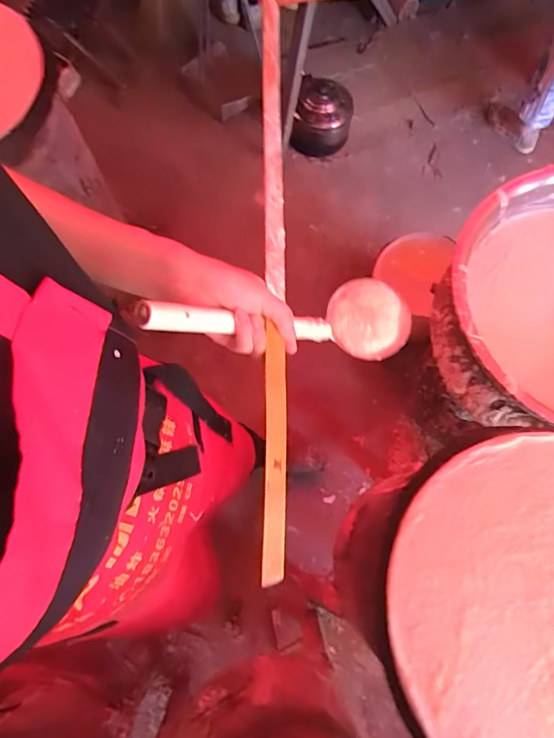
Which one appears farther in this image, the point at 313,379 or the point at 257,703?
the point at 313,379

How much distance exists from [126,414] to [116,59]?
173.9 cm

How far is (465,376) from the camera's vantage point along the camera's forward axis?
2.762 feet

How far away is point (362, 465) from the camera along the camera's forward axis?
1.326 metres

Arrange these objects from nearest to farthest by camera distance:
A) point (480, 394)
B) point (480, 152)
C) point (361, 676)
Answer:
point (480, 394) < point (361, 676) < point (480, 152)

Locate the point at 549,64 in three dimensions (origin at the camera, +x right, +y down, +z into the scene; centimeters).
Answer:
(80.4, -89.8, 132.3)

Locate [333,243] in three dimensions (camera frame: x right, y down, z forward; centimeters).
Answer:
(18.7, -41.7, 151.8)

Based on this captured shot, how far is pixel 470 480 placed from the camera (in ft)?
1.739

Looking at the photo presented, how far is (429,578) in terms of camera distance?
1.619 feet

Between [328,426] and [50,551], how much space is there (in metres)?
1.134

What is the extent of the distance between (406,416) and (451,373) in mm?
522

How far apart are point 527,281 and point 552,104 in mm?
949

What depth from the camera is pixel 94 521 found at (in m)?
0.285

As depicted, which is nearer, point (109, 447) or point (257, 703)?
point (109, 447)

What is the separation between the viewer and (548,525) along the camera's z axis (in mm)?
513

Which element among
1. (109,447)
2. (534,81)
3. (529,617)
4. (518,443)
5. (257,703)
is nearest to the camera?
(109,447)

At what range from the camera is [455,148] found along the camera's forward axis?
1623 mm

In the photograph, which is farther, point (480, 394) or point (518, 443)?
point (480, 394)

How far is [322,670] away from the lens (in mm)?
899

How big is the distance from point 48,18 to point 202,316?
5.619 ft

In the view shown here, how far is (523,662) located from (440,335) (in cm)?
55.2

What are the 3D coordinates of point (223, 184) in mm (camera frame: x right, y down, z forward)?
(-188, -651, 1621)

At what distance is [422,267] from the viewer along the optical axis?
4.196ft
